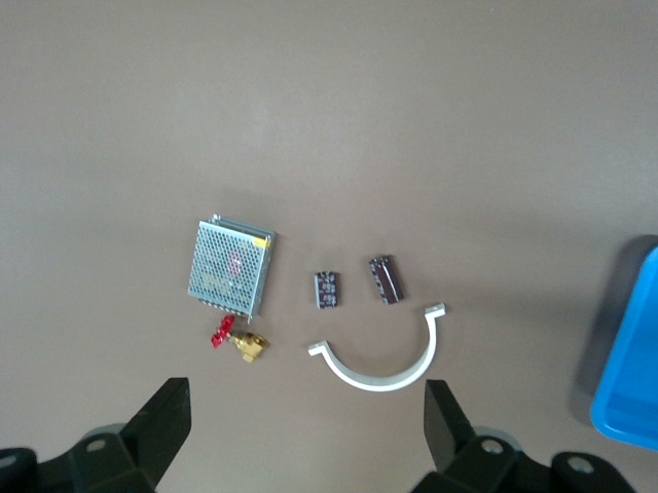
(1) Order pixel <275, 337> and pixel <528, 16> by distance to the camera: which is closest?
Solution: Pixel <528, 16>
(2) I'm checking: pixel <353, 137> further than 800 mm from the camera?
Solution: No
(3) Is pixel <550, 77> in excess of 260 mm from the lens?
Solution: Yes
(4) Please report the distance between the lens and pixel <447, 267>. Give it in millimeters.
Solution: 531 mm
(5) Pixel <321, 342>: less than 1400 mm from camera?
Solution: Yes
